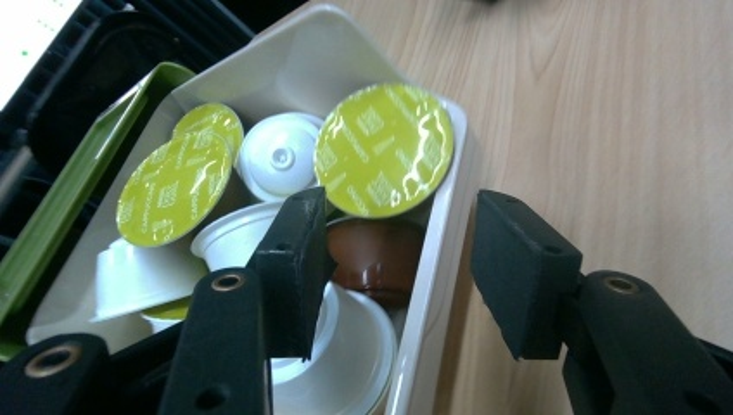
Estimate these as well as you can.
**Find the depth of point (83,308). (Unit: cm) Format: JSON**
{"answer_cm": 17.1}

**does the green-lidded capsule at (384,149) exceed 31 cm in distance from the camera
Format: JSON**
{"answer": false}

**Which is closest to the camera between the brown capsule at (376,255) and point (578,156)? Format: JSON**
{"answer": "brown capsule at (376,255)"}

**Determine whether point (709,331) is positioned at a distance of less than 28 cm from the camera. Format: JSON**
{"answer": true}

